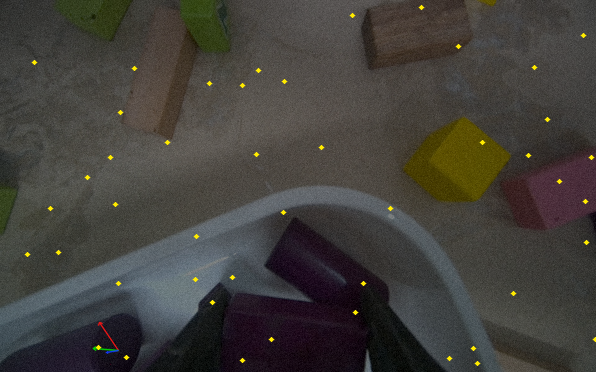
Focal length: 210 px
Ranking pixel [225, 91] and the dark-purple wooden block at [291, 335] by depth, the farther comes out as pixel [225, 91].
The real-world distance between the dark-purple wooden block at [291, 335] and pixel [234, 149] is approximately 106 mm.
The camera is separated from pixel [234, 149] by 142 mm.
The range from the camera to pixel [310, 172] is 139 mm.
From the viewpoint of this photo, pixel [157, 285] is 136 mm away.
